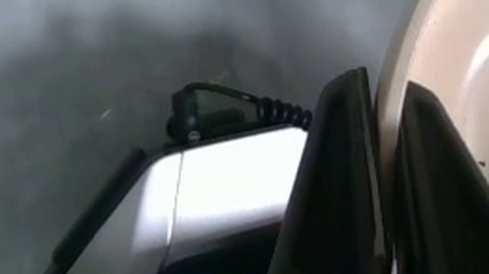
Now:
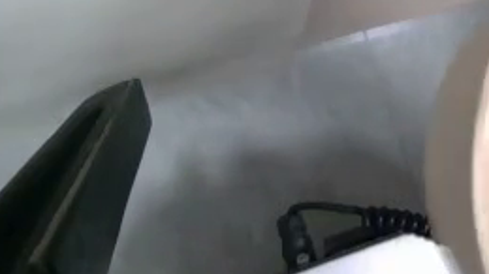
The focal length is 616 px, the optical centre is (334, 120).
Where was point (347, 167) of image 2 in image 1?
[222, 50]
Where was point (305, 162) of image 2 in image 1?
[183, 37]
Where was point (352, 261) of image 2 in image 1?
[243, 144]
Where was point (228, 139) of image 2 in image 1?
[107, 0]
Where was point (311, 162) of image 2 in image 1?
[189, 38]
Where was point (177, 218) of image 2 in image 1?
[42, 73]
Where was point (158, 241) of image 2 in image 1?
[18, 93]
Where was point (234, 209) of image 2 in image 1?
[104, 72]
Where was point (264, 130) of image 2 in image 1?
out of view
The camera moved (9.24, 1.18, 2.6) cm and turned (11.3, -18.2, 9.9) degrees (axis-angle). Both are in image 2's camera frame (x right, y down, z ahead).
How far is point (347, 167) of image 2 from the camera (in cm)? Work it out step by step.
Same point in image 1: (222, 50)
Lens distortion: small
With the camera's turn undone = (222, 50) rotated by (-11.3, 18.2, -9.9) degrees = (419, 176)
Shift in x = 419 - 347 = 72 px
Pixels from centre = 419 - 334 = 85 px
Depth = (focal length * move right - pixels from centre * move ahead) / shift = (616 * 9.24 - 85 * 2.6) / 72 = (5691.84 - 221) / 72 = 5470.84 / 72 = 76.0 cm
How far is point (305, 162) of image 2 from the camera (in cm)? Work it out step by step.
Same point in image 1: (183, 37)
Lens distortion: small
With the camera's turn undone = (183, 37) rotated by (-11.3, 18.2, -9.9) degrees = (380, 170)
Shift in x = 380 - 305 = 75 px
Pixels from centre = 380 - 334 = 46 px
Depth = (focal length * move right - pixels from centre * move ahead) / shift = (616 * 9.24 - 46 * 2.6) / 75 = (5691.84 - 119.6) / 75 = 5572.24 / 75 = 74.3 cm
